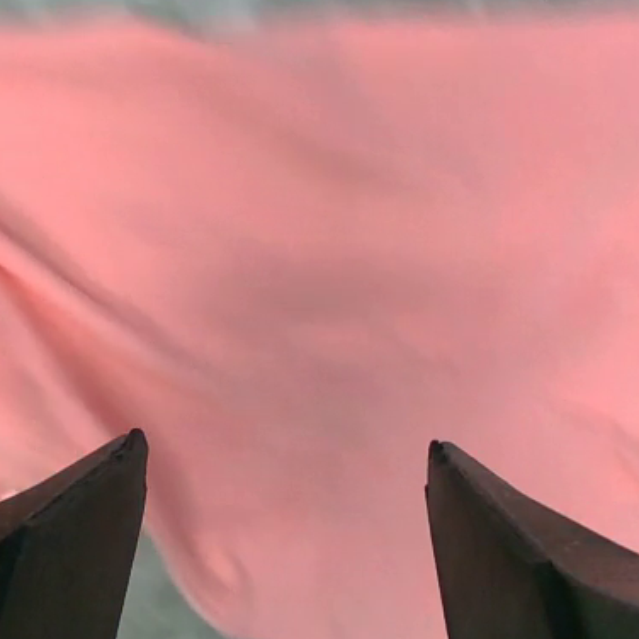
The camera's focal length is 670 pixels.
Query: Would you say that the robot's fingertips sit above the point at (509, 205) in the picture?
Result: No.
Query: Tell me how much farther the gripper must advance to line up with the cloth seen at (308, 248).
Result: 156 mm forward.
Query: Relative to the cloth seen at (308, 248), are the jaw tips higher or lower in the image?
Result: Lower.
